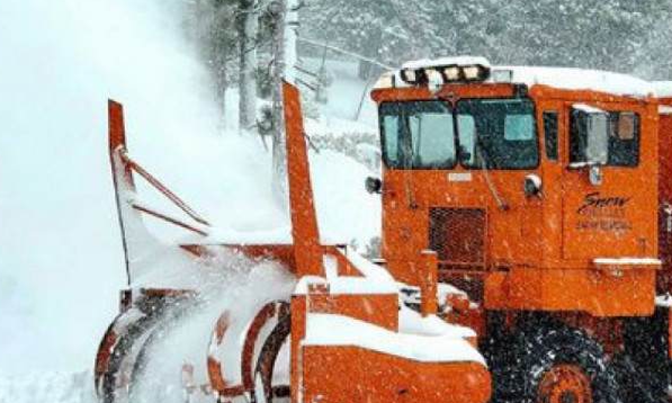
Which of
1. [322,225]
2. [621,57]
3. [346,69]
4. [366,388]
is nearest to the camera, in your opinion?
[366,388]

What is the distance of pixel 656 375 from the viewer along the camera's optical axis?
516 inches

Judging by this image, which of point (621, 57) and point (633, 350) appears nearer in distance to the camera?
point (633, 350)

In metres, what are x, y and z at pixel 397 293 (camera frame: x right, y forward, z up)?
(0.46, 10.84, -0.68)

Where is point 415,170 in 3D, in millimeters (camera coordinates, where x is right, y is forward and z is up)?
(705, 12787, 274)

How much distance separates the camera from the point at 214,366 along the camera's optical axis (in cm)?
1090

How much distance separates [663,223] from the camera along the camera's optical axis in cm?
1320

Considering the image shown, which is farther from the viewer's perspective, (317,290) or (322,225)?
(322,225)

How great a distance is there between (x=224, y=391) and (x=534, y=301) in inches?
108

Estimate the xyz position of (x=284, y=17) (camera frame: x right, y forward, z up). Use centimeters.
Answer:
(-81, 2261, 288)

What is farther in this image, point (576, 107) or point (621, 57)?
point (621, 57)

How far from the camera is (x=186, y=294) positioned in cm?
1198

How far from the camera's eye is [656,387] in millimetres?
13201

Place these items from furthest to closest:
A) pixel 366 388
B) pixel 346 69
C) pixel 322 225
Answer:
1. pixel 346 69
2. pixel 322 225
3. pixel 366 388

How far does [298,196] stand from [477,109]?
245cm

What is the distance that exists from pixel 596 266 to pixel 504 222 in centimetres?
83

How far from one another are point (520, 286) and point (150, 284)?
3088 millimetres

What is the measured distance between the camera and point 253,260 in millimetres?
11473

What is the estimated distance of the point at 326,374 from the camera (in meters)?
10.2

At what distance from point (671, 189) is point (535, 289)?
2080 millimetres

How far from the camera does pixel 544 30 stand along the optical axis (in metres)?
47.7

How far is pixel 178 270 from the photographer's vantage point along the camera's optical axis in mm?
12115

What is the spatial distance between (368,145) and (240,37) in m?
17.0
